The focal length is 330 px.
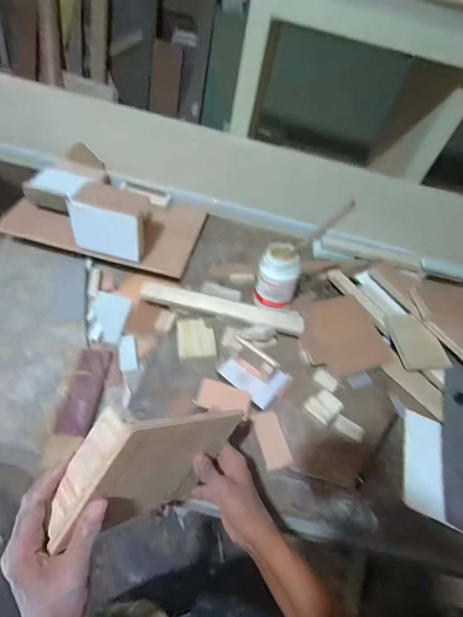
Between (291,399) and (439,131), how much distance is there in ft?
2.486

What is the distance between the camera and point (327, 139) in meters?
1.334

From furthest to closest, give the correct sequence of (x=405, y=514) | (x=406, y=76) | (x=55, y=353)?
(x=406, y=76) > (x=55, y=353) > (x=405, y=514)

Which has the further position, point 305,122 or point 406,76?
point 305,122

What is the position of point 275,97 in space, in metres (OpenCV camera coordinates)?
(0.193, -0.919, 1.424)

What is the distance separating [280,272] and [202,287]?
17.7 cm

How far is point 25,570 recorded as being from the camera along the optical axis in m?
0.231

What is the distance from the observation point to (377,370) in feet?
2.128

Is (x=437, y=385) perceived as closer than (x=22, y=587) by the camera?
No

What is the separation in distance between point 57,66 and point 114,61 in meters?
0.353

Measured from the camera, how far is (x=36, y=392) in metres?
0.562

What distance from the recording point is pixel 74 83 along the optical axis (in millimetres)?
2149

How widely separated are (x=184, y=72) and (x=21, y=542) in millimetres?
2745

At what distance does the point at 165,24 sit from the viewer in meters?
2.218

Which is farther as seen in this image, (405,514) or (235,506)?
(405,514)

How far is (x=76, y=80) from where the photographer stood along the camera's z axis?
2133mm

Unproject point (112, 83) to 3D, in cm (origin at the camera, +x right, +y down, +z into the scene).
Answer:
(-79.4, -150.8, 218.9)

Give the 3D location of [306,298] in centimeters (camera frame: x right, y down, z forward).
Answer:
(17.1, -2.2, 74.6)

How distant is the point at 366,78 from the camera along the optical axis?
1092 mm

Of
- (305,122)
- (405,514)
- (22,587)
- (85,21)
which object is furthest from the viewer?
(85,21)

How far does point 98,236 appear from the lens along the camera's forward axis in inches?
26.31

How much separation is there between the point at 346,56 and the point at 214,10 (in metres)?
1.407

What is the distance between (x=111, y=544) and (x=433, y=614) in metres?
1.138
